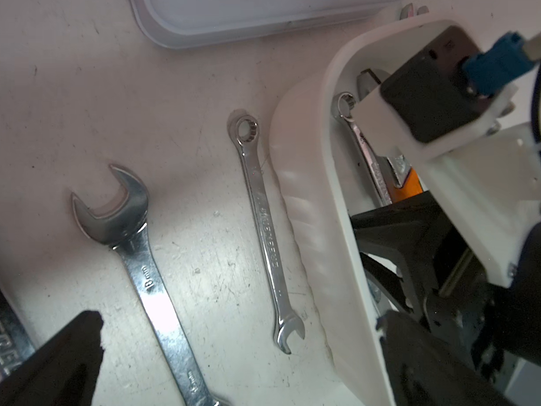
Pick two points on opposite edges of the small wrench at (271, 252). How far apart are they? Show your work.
True size ~ 13.9 cm
Edge pixels: (242, 116), (289, 334)
Size in pixels = sqrt((289 - 242)**2 + (334 - 116)**2) = 223 px
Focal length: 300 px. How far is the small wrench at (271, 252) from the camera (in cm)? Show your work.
Depth = focal length * true size / size in pixels = 300 * 13.9 / 223 = 18.7 cm
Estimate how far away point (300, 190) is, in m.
0.17
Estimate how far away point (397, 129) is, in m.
0.13
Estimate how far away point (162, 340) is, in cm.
15.9
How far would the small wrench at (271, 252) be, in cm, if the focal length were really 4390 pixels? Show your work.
Depth = focal length * true size / size in pixels = 4390 * 13.9 / 223 = 273.6 cm
